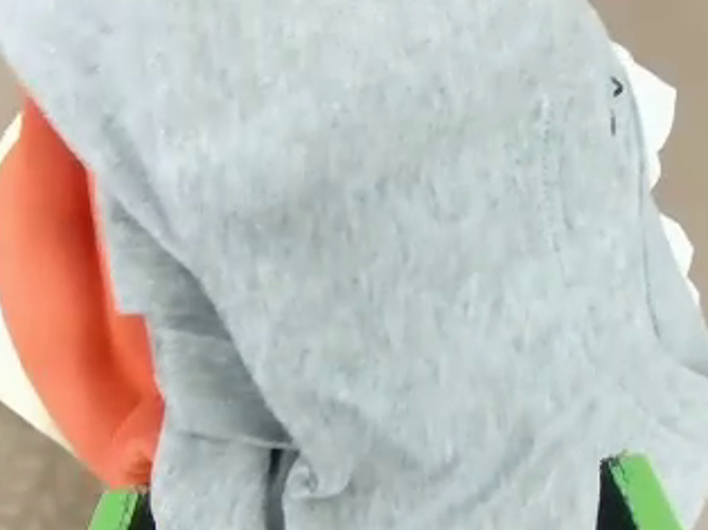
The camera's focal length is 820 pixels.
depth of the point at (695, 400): 8.5 inches
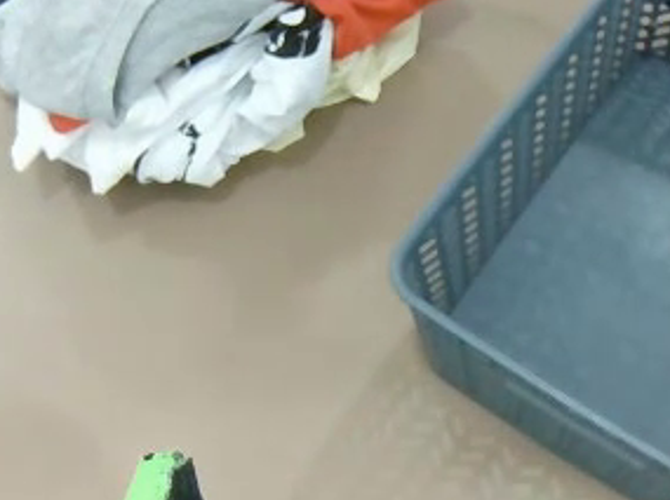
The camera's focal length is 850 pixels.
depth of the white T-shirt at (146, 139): 19.8 inches
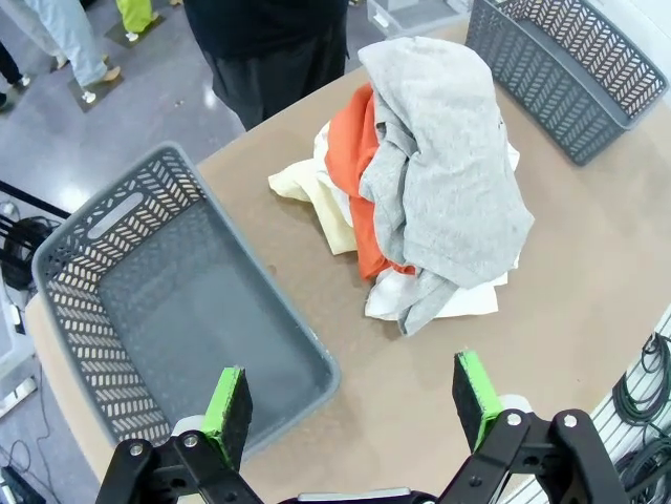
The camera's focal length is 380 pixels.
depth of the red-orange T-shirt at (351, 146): 14.5 inches
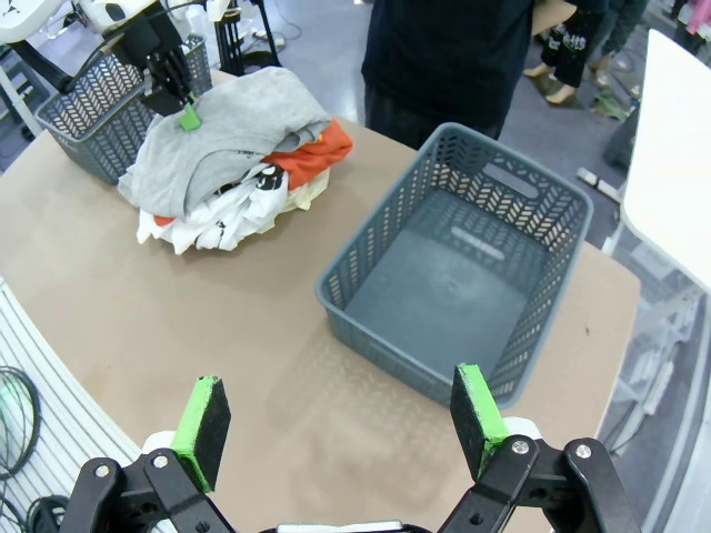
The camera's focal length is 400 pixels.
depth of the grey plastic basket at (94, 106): 25.7 inches
